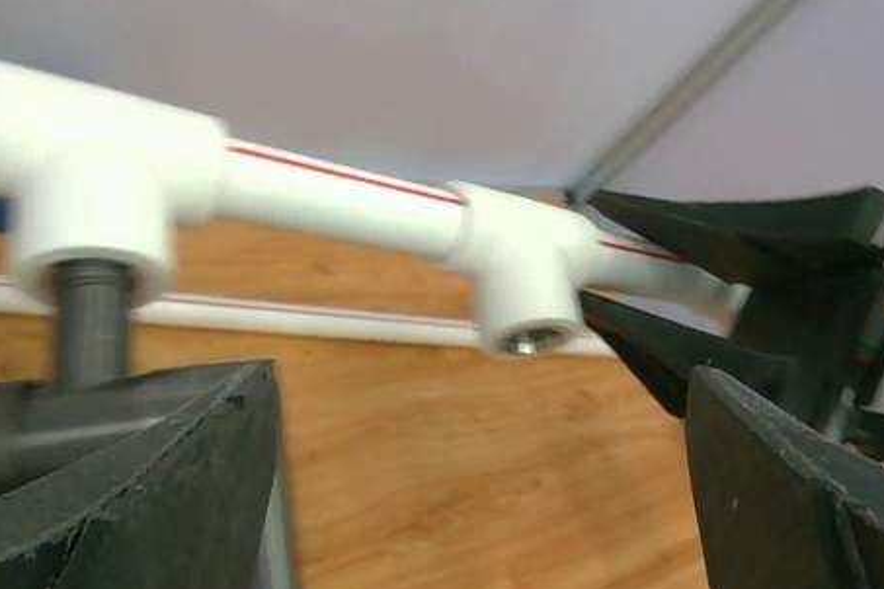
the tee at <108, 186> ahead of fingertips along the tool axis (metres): 0.07
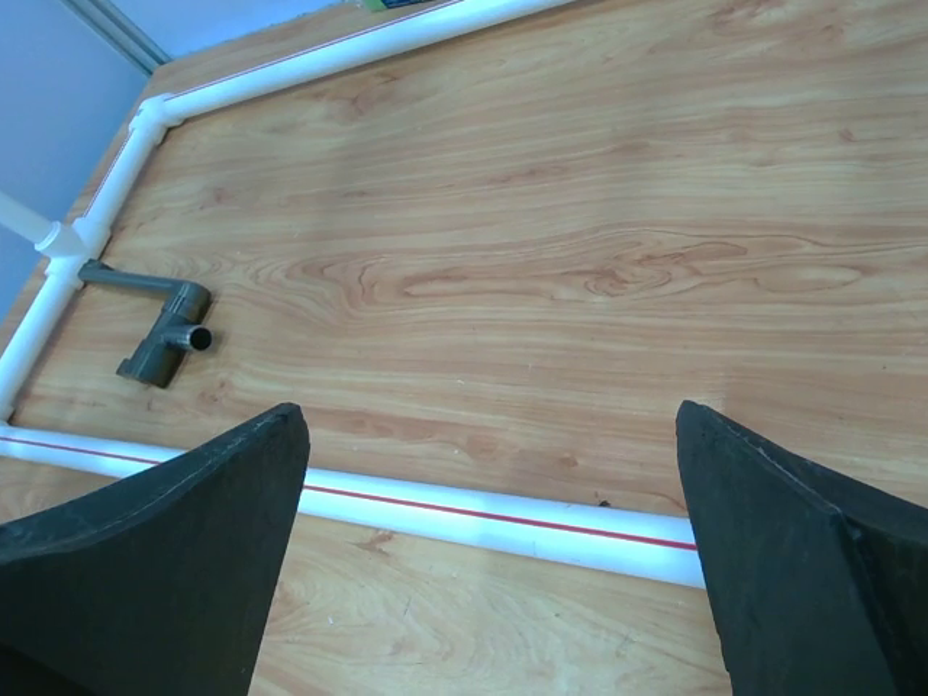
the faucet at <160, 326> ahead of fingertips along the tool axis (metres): 0.23
